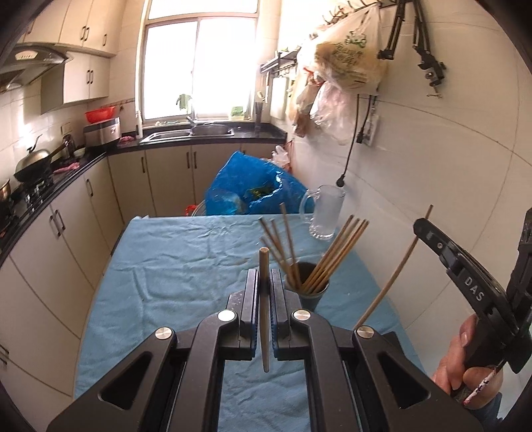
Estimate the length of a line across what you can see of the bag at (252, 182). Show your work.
Actual size: about 39.0 cm
Opposite edges: (211, 183), (300, 182)
Size in pixels = sqrt((300 - 211)^2 + (183 - 182)^2) = 89 px
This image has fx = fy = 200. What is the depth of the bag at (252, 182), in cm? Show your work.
Distance = focal length * actual size / size in pixels = 200 * 39.0 / 89 = 87.6 cm
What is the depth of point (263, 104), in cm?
165.7
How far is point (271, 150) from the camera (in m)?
1.492
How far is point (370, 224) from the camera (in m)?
0.643
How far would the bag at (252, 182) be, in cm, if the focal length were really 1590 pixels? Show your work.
Distance = focal length * actual size / size in pixels = 1590 * 39.0 / 89 = 696.7 cm
